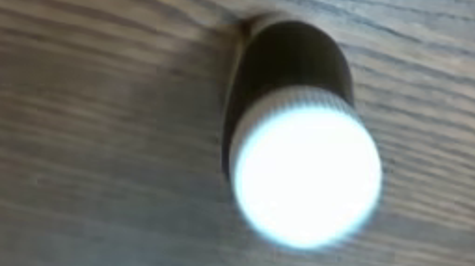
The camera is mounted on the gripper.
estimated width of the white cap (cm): 2.9
